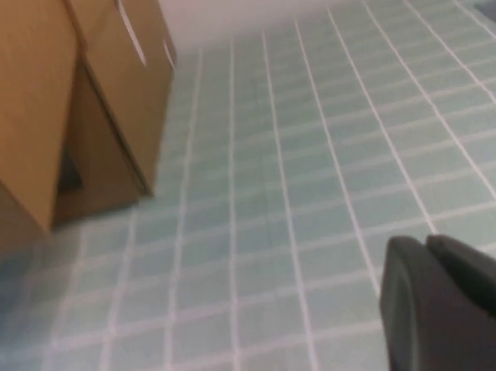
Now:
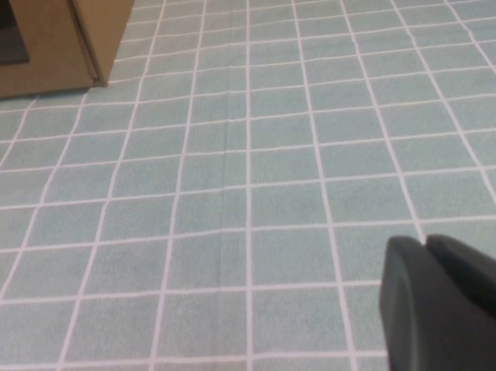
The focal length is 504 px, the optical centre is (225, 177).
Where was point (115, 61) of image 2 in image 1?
[157, 169]
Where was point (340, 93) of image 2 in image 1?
[372, 170]
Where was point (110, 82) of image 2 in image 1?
[156, 190]
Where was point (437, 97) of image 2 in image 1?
[468, 162]
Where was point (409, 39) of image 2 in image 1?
[431, 105]
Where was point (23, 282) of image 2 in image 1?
out of view
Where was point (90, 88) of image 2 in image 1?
[139, 199]
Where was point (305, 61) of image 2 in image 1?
[333, 142]
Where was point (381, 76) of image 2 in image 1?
[410, 147]
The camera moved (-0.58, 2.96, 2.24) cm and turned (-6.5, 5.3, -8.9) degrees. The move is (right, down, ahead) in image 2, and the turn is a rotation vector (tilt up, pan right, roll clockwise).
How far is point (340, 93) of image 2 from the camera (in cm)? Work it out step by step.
Same point in image 1: (372, 170)
Lens distortion: small
Without the rotation = (372, 170) rotated by (6.5, -5.3, 8.9) degrees = (327, 132)
Disparity in y = 132 - 93 = 39 px
Pixels from centre = 132 - 177 = -45 px
Depth = (focal length · move down - pixels from centre · move ahead) / disparity = (504 · 2.96 - (-45) · 2.24) / 39 = (1491.84 - (-100.8)) / 39 = 1592.64 / 39 = 40.8 cm
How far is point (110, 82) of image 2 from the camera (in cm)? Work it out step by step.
Same point in image 1: (156, 190)
Lens distortion: small
Without the rotation = (156, 190) rotated by (6.5, -5.3, 8.9) degrees = (111, 118)
Disparity in y = 118 - 82 = 36 px
Pixels from centre = 118 - 177 = -59 px
Depth = (focal length · move down - pixels from centre · move ahead) / disparity = (504 · 2.96 - (-59) · 2.24) / 36 = (1491.84 - (-132.16)) / 36 = 1624 / 36 = 45.1 cm
